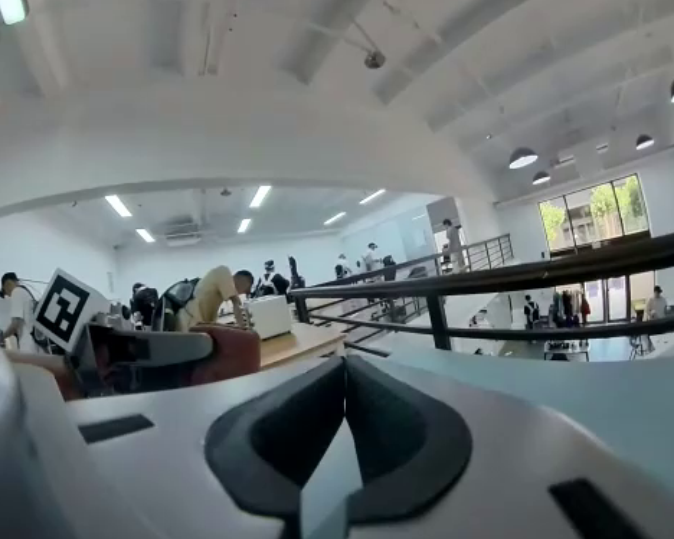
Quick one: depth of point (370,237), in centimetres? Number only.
623
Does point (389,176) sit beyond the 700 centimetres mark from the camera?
No
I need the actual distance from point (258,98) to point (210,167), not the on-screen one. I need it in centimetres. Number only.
113
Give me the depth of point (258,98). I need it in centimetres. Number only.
205
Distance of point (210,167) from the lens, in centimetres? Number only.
177
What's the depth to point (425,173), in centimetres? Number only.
361
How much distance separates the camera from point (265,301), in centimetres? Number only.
151
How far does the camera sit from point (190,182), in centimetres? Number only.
173
